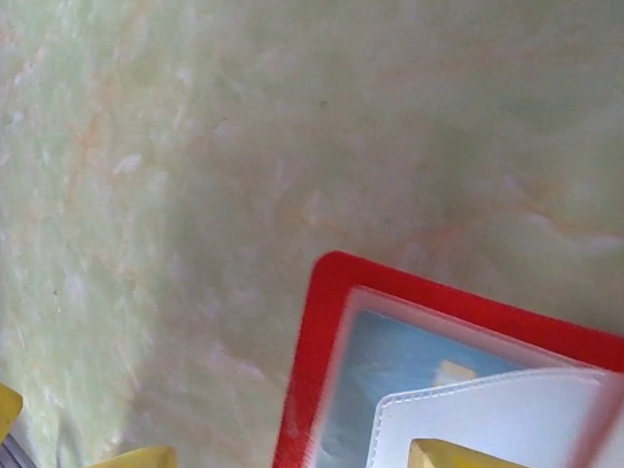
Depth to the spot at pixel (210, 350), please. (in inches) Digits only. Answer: 9
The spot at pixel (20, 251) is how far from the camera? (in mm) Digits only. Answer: 392
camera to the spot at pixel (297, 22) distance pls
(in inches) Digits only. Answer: 7
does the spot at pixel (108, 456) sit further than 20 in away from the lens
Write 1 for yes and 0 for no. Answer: 0
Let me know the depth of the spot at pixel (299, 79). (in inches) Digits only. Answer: 7
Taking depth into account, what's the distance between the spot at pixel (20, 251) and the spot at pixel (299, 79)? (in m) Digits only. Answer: 0.32
